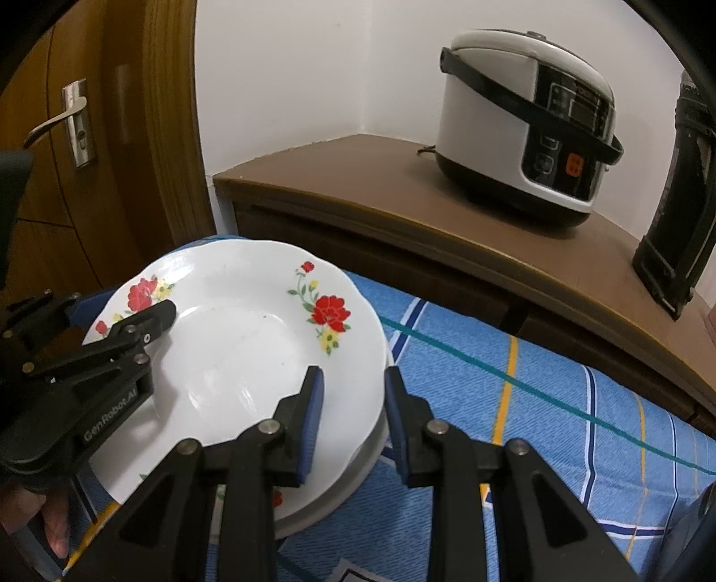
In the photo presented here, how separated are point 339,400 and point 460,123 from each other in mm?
270

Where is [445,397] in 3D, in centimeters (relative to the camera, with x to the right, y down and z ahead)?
(5.7, 5.4, 14.7)

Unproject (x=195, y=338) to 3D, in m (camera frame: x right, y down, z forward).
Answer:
(-0.099, 0.021, 0.155)

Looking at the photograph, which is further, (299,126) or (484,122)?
(299,126)

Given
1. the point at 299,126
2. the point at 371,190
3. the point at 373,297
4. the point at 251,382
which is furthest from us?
the point at 299,126

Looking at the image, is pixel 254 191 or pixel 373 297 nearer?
pixel 373 297

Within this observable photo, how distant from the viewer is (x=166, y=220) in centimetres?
26.3

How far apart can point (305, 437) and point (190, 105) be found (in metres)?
0.335

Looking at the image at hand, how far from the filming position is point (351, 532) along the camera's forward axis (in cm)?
9.5

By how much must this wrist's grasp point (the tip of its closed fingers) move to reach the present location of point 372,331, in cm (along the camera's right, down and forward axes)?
(1.1, -2.4, 0.7)

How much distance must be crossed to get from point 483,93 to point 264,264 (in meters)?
0.235

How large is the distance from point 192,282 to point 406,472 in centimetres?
17.6

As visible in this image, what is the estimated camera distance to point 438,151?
0.269m

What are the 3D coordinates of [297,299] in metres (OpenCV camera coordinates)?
(-0.032, -0.004, 0.168)

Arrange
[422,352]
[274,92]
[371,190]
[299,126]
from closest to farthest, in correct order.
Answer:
[422,352] → [371,190] → [274,92] → [299,126]

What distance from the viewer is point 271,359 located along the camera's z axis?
15.1 cm

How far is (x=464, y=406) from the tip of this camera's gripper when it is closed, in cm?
7.1

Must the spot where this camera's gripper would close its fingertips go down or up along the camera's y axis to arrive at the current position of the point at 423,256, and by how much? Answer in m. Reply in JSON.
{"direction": "up", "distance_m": 0.079}

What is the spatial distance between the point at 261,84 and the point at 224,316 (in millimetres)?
334

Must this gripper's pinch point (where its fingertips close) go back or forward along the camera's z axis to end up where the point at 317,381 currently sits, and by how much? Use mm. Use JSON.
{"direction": "back", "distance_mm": 24}

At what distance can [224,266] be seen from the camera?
17.8cm

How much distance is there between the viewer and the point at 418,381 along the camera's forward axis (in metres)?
0.156

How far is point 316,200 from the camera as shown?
0.244 metres

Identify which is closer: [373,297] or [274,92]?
[373,297]

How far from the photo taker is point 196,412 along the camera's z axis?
4.91 inches

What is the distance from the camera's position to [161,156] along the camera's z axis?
0.700 feet

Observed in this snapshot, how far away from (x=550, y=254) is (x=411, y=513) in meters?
0.228
